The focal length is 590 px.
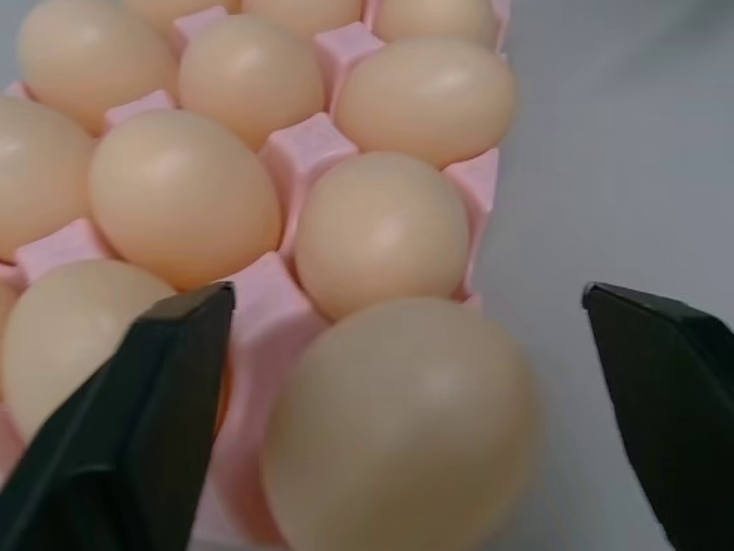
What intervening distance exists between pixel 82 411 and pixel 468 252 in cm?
8.7

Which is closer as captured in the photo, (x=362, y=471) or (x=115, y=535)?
(x=115, y=535)

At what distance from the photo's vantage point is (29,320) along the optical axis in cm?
10.4

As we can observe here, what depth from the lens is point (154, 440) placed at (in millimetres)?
66

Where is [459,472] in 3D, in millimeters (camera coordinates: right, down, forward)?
(14, 29, 86)

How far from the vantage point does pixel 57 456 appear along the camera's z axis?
0.061 meters

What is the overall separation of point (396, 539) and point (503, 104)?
0.352ft

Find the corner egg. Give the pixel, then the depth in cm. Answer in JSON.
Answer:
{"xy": [399, 440], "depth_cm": 8.4}

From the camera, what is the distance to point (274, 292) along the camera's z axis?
0.403 feet

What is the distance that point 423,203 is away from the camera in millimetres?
121

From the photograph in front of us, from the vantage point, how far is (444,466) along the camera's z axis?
0.085 metres

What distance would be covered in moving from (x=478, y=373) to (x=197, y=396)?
0.138 feet

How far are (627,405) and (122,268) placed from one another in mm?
93

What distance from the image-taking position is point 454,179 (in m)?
0.146

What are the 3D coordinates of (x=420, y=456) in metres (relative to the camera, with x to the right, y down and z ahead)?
(0.008, 0.026, 0.084)

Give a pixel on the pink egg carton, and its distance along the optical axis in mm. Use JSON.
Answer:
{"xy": [311, 146], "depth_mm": 146}

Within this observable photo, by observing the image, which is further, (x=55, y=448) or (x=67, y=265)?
(x=67, y=265)

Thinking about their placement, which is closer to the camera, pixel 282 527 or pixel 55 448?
pixel 55 448

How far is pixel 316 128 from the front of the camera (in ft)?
0.489
